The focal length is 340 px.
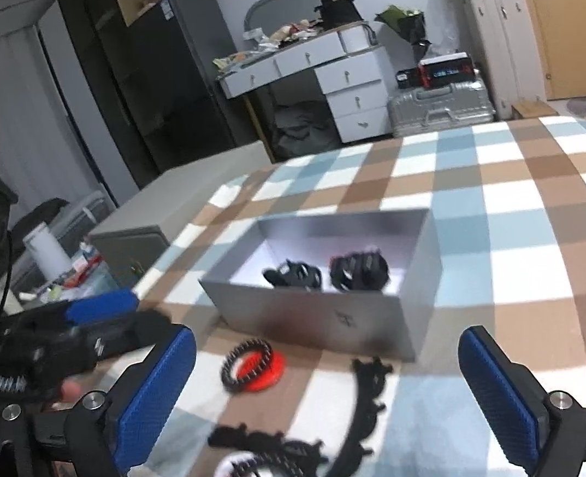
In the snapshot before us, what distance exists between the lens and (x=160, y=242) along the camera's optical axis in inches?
23.31

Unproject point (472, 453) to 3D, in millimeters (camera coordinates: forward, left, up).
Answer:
(137, -94, -120)

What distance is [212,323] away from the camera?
341 millimetres

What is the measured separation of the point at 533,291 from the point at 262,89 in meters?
2.299

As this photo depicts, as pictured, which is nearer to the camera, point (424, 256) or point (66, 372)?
point (66, 372)

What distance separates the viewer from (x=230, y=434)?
207 mm

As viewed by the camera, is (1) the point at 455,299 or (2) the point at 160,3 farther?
(2) the point at 160,3

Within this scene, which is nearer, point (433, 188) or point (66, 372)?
point (66, 372)

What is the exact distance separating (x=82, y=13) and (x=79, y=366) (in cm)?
323.3

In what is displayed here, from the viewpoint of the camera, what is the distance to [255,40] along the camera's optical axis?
179.0 cm

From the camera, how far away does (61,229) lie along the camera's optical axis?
4.902ft

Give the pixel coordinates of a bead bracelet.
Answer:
[254, 364]

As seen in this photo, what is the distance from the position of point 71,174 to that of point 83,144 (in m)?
0.381

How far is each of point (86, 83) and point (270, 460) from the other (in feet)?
10.748

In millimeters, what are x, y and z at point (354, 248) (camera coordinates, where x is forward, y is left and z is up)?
(304, -56, -9)

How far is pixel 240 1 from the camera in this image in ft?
6.439

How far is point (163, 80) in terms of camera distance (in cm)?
204.1

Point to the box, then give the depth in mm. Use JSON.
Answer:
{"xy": [320, 318], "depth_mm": 228}

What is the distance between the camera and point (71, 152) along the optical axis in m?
2.896
